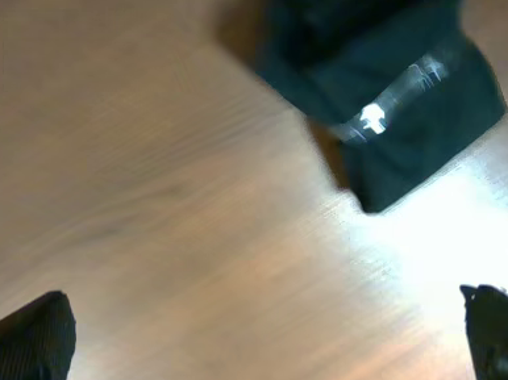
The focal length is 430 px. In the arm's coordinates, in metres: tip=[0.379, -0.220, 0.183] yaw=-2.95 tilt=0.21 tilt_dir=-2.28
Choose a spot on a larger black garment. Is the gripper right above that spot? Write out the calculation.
Larger black garment: at (365, 13)
Where the gripper would land: (205, 125)
Error right in the image ≈ 0.086 m
Error up in the image ≈ 0.068 m
Image right, in the arm's axes = (cos(yaw), sin(yaw)) = (cos(-2.95), sin(-2.95)) = (-0.982, -0.190)
Image up, in the arm's axes = (-sin(yaw), cos(yaw)) = (0.190, -0.982)
Move = error right × image right + error up × image up = 0.086 × (-0.982, -0.190) + 0.068 × (0.190, -0.982) = (-0.072, -0.083) m
Goal = tip + move = (0.379, -0.220) + (-0.072, -0.083) = (0.307, -0.303) m
Distance to move = √((-0.072)² + (-0.083)²) = 0.110 m
Lined up (within 0.02 m)? 0.110 ≥ 0.02, so no
